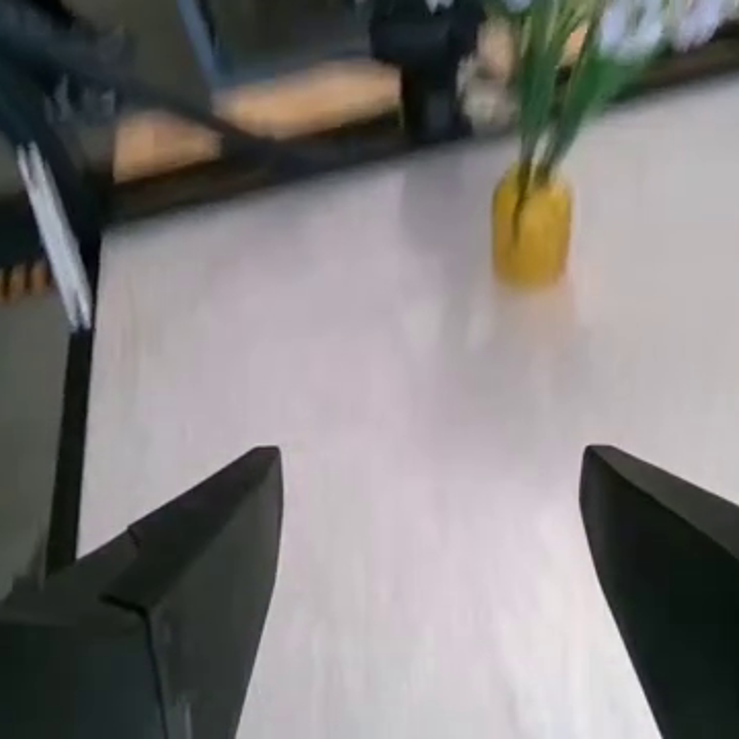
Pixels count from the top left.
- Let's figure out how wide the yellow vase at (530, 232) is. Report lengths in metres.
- about 0.057 m
